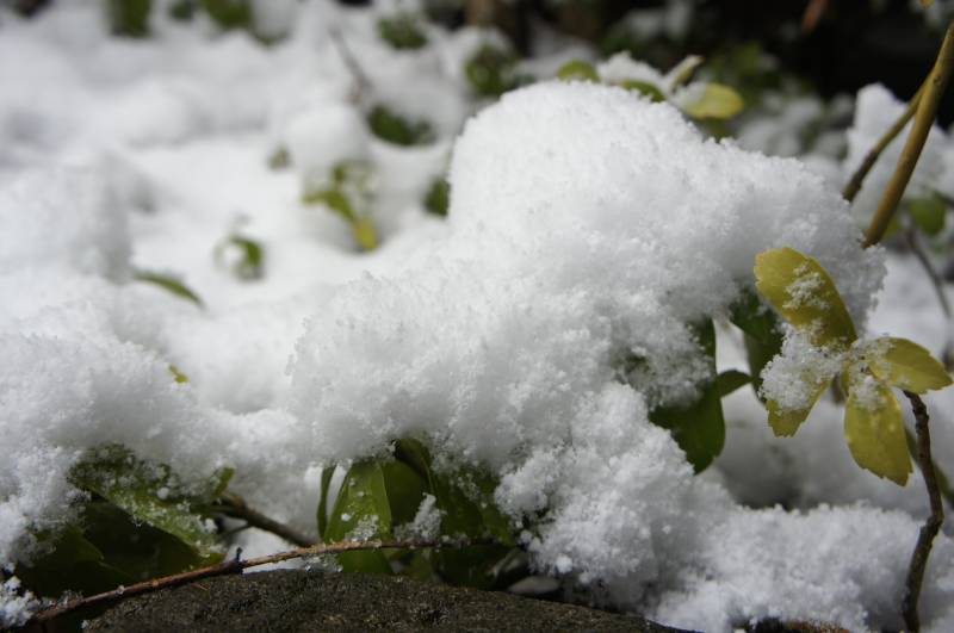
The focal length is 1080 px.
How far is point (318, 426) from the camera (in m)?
0.353
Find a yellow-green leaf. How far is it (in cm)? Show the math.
Location: (805, 297)
Edge pixels: (762, 253), (850, 345)
Apparent size = √((850 - 762)² + (345 - 253)²) = 127 px
Real size ≈ 4.0 cm
Depth = focal length × real size / apparent size = 1080 × 4.0 / 127 = 34.0 cm
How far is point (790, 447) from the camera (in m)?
0.451
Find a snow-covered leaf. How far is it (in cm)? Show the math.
Location: (150, 495)
Edge pixels: (82, 460), (220, 542)
Apparent size = √((220 - 82)² + (542 - 460)²) = 161 px
Real size ≈ 5.2 cm
Depth = focal length × real size / apparent size = 1080 × 5.2 / 161 = 34.9 cm
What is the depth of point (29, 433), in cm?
34.0
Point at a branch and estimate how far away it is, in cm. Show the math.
Location: (231, 569)
Edge pixels: (28, 622), (485, 544)
Apparent size = √((485 - 28)² + (622 - 544)²) = 464 px
Real size ≈ 14.2 cm
Depth = focal length × real size / apparent size = 1080 × 14.2 / 464 = 33.1 cm
